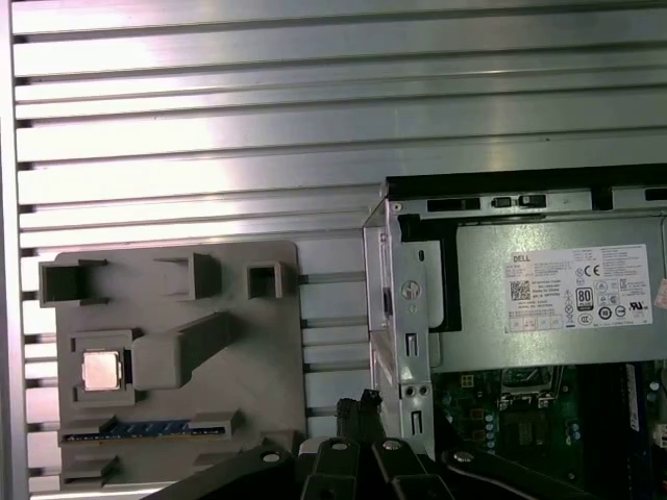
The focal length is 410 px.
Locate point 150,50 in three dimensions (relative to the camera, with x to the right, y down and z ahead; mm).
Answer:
(-170, -192, 383)

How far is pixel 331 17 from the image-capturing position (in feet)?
1.255

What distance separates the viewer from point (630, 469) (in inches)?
13.53

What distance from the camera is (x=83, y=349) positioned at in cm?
35.8

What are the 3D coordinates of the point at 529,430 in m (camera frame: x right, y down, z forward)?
(0.170, 0.151, 0.352)

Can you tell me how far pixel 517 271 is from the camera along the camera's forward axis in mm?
217

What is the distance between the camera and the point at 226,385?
367 mm

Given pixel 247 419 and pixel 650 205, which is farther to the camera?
pixel 247 419

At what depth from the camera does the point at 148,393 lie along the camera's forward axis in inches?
14.44

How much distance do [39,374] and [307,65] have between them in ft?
1.241

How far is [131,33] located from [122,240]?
7.65 inches

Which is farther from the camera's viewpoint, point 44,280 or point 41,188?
point 41,188

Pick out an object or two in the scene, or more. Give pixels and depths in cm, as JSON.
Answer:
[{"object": "white printed label", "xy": [578, 290], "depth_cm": 21.7}, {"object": "blue strip", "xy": [136, 429], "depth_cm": 35.0}]

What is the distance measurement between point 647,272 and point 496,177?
9.8 centimetres

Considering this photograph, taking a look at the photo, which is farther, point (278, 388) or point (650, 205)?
point (278, 388)

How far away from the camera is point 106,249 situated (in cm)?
38.0

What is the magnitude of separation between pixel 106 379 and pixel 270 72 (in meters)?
0.311

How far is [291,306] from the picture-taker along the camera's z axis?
1.215ft
